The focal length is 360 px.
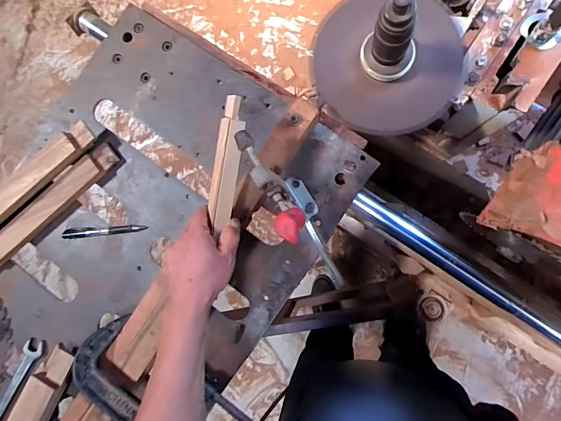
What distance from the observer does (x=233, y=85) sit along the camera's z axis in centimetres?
58.2

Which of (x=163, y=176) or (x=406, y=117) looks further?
(x=163, y=176)

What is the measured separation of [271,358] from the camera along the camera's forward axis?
133.2 centimetres

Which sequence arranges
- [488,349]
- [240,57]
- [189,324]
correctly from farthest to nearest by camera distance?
[240,57]
[488,349]
[189,324]

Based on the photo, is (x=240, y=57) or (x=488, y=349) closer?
(x=488, y=349)

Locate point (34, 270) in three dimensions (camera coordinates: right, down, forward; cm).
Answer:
(-92.6, 22.2, 142.5)

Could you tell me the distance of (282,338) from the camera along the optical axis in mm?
1333

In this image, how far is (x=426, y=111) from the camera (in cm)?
53.8

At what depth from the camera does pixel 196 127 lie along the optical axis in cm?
59.1

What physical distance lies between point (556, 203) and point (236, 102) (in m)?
0.366

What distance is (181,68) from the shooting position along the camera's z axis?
0.590 metres

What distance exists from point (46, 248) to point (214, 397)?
1.220 feet

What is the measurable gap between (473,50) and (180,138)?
484mm

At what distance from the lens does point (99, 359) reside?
0.540 meters

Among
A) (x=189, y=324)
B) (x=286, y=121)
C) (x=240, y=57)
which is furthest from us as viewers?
(x=240, y=57)

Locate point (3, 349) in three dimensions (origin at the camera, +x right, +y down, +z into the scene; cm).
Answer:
(-44.2, 21.9, 61.6)

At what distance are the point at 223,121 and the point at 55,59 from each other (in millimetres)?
1463

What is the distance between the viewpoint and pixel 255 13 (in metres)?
1.411

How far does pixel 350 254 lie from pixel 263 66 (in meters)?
0.803

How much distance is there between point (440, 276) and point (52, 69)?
1683 millimetres

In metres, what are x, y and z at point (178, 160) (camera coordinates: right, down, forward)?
(-0.402, -0.201, 1.429)

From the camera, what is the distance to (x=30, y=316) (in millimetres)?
620

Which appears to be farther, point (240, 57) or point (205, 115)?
point (240, 57)
